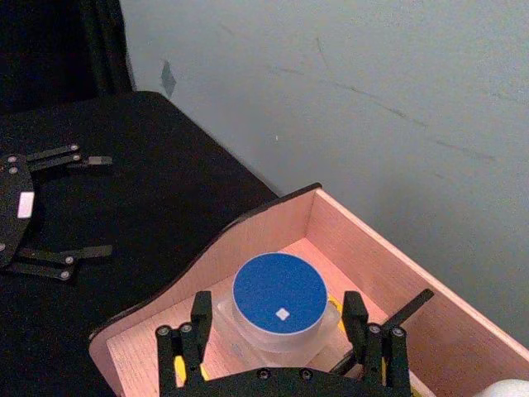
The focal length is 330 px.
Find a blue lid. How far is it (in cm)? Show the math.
Position in the image: (279, 293)
Edge pixels: (233, 293), (326, 293)
Span in the image = 326 - 233 = 93 px
True span ≈ 4.9 cm
Depth = focal length · true span / span in the image = 330 · 4.9 / 93 = 17.4 cm
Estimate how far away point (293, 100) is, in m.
0.376
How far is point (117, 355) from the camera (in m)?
0.201
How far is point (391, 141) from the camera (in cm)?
29.2
